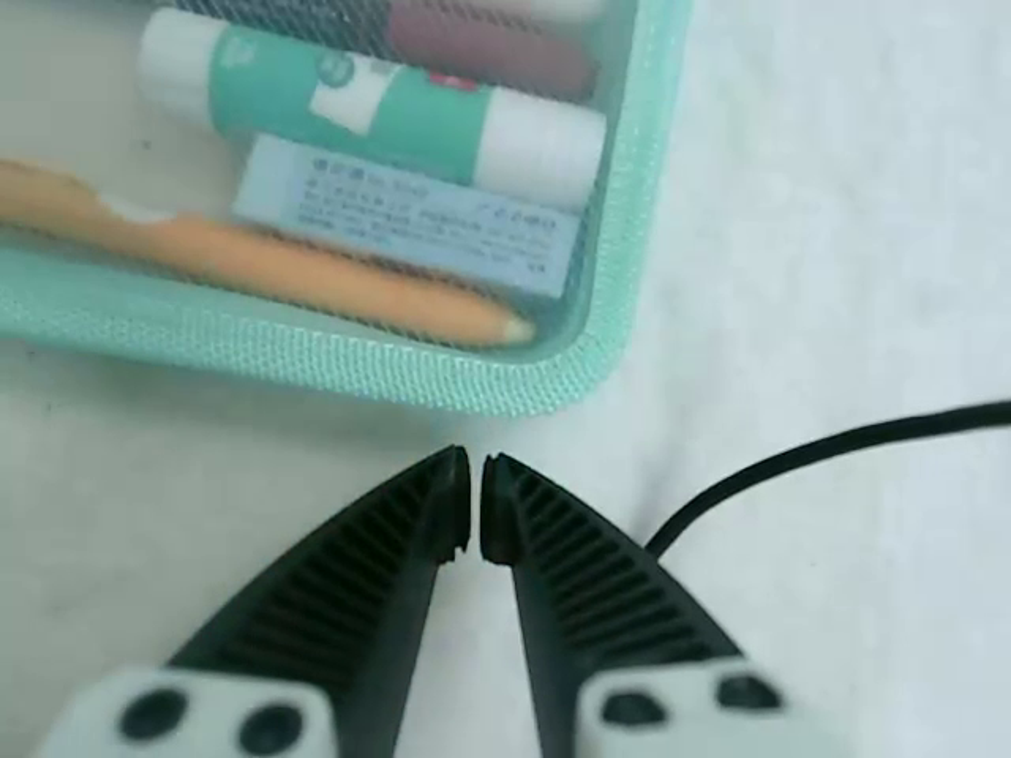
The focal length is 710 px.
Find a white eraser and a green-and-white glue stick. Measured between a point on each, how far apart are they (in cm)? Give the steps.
White eraser: pixel (411, 212), depth: about 16.5 cm
Green-and-white glue stick: pixel (379, 103), depth: about 15.9 cm
Gap in the image plane: about 2.4 cm
Depth gap = 16.5 - 15.9 = 0.6 cm
Straight-line distance = sqrt(gap in the image plane^2 + depth gap^2) = sqrt(2.4^2 + 0.6^2) = 2.5 cm
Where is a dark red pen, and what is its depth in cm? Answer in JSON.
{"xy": [490, 46], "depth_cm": 17.3}
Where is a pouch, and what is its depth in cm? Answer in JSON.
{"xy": [316, 340], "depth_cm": 14.2}
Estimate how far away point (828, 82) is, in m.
0.21
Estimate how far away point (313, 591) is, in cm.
9.7
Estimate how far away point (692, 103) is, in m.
0.20
